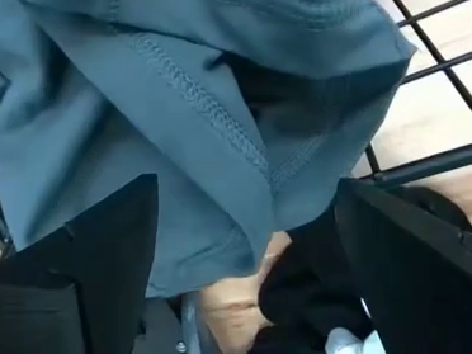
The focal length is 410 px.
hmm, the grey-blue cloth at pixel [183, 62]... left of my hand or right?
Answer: left
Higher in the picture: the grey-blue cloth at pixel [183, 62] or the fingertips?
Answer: the grey-blue cloth at pixel [183, 62]
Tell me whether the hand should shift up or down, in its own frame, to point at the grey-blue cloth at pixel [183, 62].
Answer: up
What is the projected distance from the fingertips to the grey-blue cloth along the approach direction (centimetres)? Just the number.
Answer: 2.0
